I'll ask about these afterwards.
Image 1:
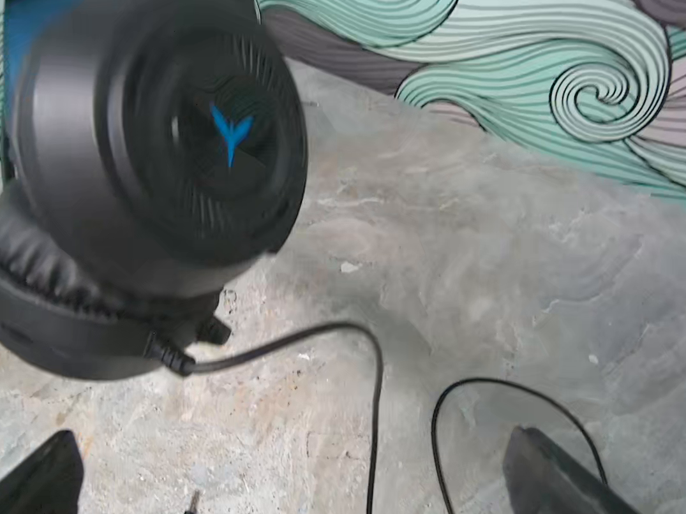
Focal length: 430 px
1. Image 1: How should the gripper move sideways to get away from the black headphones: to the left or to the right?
Right.
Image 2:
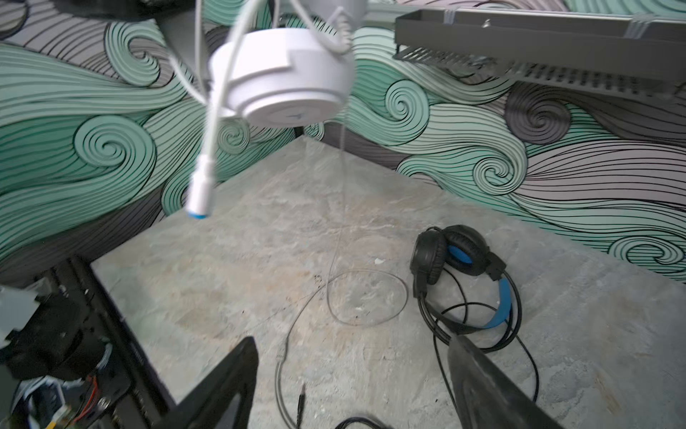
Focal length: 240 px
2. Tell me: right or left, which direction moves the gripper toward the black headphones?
Right.
